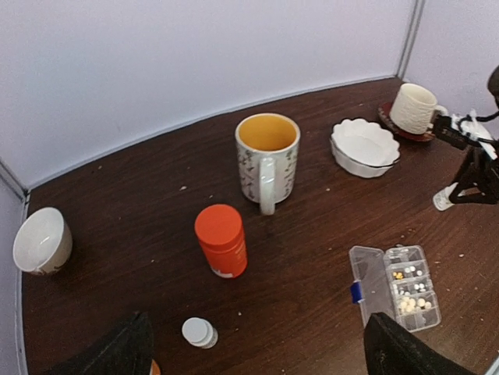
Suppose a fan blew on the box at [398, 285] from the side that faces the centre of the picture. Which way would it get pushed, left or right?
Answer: right
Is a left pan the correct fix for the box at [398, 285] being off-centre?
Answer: no
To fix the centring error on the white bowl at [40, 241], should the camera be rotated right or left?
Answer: left
